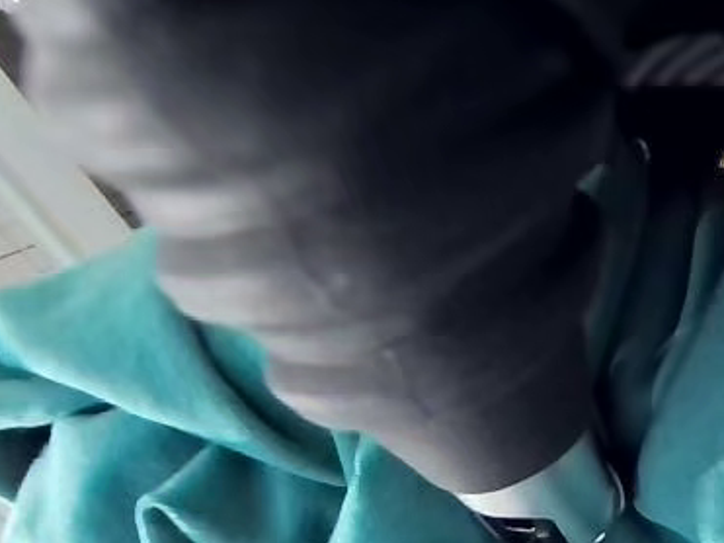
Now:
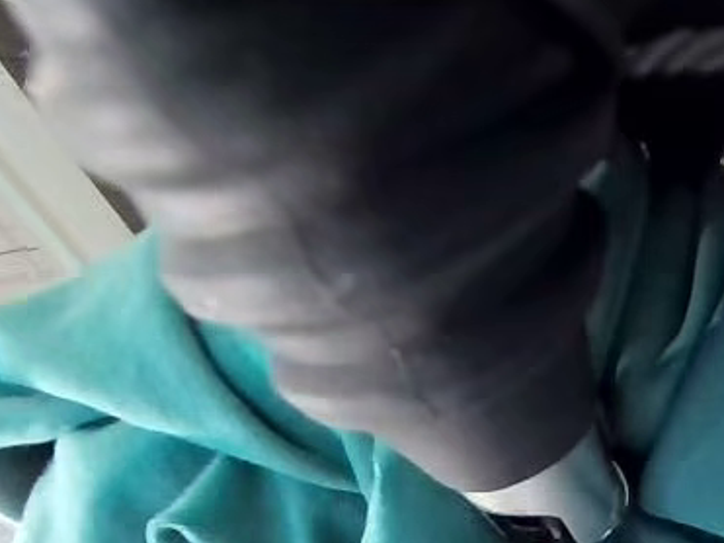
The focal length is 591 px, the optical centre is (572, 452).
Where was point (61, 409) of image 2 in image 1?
moved
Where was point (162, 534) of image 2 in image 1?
moved
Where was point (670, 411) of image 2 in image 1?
moved
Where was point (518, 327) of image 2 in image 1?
on the gripper
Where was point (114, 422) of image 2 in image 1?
moved
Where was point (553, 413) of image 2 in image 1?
on the gripper
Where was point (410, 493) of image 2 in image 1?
moved
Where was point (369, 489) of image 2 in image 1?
moved
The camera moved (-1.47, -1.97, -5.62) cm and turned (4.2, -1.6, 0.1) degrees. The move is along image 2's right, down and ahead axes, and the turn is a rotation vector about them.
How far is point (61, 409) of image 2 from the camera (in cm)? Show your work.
In image 1: it moved, so can't triangulate
Depth by eye ~ 9.4 cm
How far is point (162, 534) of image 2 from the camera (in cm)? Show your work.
In image 1: it moved, so can't triangulate
Depth by eye ~ 9.2 cm
